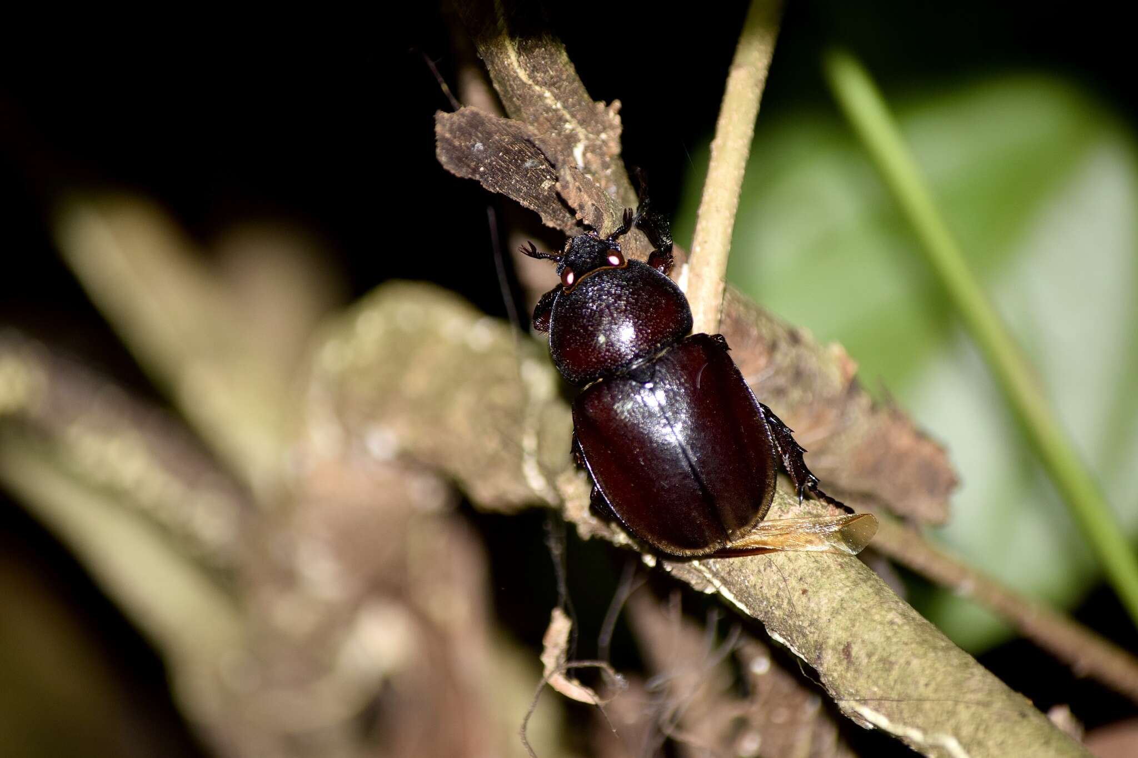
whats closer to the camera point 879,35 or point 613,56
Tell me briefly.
The nearer one is point 613,56.
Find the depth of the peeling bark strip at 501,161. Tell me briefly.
Roughly 0.143 metres.
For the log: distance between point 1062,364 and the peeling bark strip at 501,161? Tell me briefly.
Around 0.099 metres.
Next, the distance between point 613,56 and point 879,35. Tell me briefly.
I'd say 0.060 metres.
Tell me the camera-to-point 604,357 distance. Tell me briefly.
Its depth is about 0.172 metres.
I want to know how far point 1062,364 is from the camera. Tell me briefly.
The camera is 0.191 metres from point 1062,364.
